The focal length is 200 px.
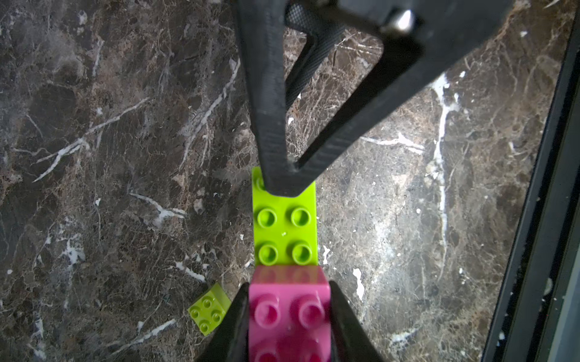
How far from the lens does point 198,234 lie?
0.23 m

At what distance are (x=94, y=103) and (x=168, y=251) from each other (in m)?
0.19

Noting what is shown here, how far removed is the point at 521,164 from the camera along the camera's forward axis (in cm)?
21.2

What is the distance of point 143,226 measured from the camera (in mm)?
235

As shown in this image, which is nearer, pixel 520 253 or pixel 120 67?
pixel 520 253

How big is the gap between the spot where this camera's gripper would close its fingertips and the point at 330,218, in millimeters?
137

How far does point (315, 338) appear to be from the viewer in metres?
0.06

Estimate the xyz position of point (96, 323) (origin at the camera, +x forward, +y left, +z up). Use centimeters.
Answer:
(23.5, 21.8, -16.1)

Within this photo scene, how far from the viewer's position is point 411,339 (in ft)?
0.70

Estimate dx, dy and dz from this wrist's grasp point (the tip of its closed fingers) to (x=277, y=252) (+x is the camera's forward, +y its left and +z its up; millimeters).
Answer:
(0, 4, 17)

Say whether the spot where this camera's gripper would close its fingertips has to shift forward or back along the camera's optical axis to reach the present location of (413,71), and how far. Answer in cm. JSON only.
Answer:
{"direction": "back", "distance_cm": 4.0}

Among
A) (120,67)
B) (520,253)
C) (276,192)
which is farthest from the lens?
(120,67)

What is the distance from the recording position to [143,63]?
24.1 cm

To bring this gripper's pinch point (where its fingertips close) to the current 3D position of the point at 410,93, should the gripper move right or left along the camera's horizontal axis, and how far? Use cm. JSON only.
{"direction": "right", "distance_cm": 3.7}

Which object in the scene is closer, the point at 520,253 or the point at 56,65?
the point at 520,253

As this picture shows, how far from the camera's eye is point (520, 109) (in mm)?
214

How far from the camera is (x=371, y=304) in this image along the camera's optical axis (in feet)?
0.71

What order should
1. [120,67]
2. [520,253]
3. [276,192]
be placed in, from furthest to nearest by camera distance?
[120,67] → [520,253] → [276,192]

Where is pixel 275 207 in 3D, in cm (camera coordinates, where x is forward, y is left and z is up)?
(9.9, 0.4, -1.5)

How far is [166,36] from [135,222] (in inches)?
8.20

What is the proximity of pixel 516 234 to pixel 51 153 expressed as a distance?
0.53m

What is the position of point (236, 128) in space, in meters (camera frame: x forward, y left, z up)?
(0.232, 0.055, 0.050)

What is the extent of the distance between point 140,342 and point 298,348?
0.844 ft

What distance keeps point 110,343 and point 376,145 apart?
36.7 centimetres

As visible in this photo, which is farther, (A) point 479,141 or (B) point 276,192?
(A) point 479,141

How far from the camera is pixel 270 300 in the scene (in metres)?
0.08

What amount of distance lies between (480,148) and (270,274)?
258mm
